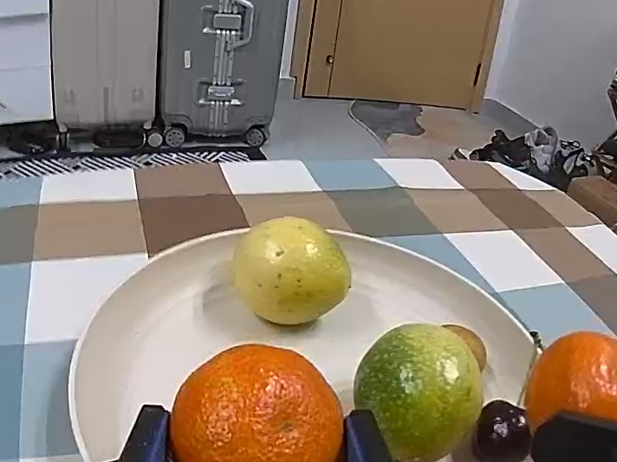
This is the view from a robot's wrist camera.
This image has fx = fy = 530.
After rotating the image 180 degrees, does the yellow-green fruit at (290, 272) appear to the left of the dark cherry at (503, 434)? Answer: no
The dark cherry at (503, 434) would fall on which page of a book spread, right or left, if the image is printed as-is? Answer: right
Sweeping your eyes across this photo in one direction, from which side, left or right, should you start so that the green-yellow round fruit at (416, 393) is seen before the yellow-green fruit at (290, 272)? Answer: right
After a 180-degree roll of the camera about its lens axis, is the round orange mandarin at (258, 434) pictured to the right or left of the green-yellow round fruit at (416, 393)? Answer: right
